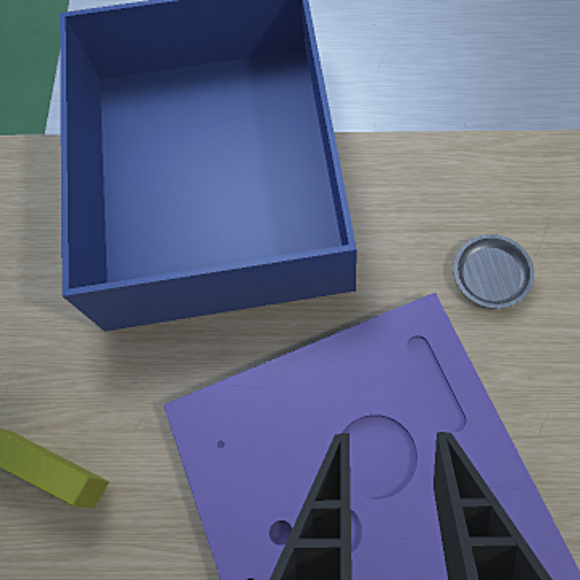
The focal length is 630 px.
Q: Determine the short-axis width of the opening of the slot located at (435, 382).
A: 1.6 centimetres
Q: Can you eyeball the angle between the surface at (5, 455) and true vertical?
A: 90°
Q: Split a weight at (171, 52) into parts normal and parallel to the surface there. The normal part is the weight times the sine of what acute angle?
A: 0°
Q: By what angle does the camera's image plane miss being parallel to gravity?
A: 68°
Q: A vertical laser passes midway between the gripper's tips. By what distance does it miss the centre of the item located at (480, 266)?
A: 18.7 centimetres
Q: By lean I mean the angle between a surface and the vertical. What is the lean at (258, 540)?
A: 90°
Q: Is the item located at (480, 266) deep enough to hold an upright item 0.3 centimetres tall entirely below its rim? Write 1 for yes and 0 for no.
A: 1
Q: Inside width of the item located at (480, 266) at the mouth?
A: 5.2 centimetres
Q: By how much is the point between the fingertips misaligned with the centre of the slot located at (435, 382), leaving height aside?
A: 9.1 centimetres
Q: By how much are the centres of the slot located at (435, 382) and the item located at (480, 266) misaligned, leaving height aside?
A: 9.6 centimetres
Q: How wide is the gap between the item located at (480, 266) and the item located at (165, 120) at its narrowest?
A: 7.2 centimetres
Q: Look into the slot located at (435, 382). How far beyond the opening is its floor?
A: 0.4 centimetres
